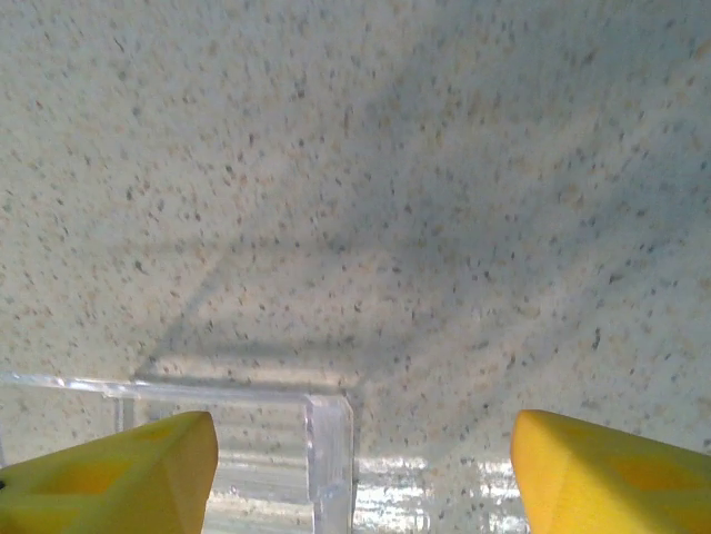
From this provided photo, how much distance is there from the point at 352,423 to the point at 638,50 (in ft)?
0.593

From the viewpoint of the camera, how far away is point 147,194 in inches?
7.46

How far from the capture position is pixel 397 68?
0.173 meters

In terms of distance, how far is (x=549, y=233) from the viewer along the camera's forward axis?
16.6 cm

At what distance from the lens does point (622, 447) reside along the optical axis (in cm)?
7.1

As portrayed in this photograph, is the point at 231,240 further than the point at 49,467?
Yes

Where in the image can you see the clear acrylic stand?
[323, 445]

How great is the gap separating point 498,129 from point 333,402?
12.7 cm

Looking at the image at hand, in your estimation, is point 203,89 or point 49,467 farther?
point 203,89

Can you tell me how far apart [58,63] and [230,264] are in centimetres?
12.2

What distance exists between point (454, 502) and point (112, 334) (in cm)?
16.3

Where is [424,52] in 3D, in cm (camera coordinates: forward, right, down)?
(17.1, 2.7, -8.7)

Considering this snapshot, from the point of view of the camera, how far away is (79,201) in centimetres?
19.4

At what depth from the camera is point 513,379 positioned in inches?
6.67

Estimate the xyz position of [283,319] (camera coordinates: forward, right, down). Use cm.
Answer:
(18.2, -3.1, 2.0)

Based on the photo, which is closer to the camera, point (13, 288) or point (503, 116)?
point (503, 116)

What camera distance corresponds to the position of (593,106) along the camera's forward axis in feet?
0.535

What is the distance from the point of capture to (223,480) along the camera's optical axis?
0.187m
